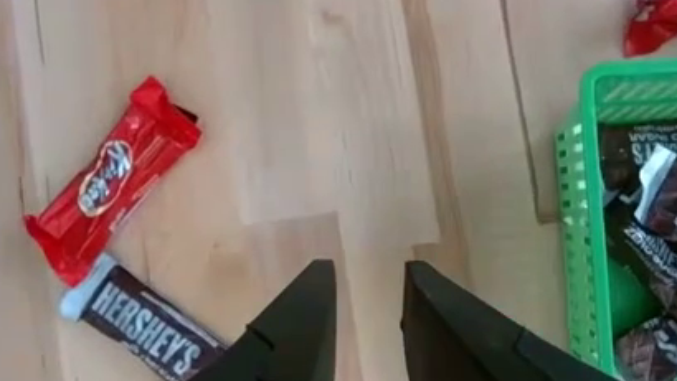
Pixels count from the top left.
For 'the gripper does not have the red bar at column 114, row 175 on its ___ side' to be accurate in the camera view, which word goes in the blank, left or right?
right
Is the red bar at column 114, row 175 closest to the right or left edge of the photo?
left
